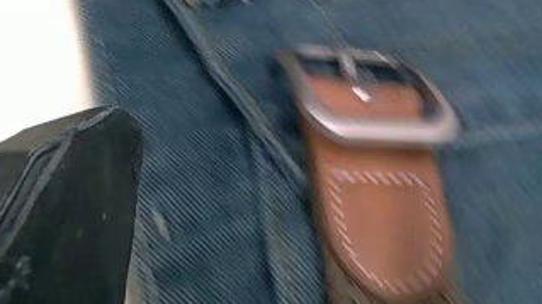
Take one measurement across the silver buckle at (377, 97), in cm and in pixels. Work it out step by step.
Actual span ≈ 4.1 cm
Endpoints: (294, 94), (447, 100)
Span in the image = √((447 - 294)² + (100 - 94)²) = 153 px
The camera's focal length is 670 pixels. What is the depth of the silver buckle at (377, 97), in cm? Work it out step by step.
Depth = focal length × actual span / span in the image = 670 × 4.1 / 153 = 18.0 cm
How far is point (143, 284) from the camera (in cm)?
14.6
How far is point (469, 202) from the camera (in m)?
0.169
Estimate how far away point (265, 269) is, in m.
0.152
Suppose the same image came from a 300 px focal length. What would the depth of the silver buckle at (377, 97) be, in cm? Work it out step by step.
Depth = focal length × actual span / span in the image = 300 × 4.1 / 153 = 8.0 cm
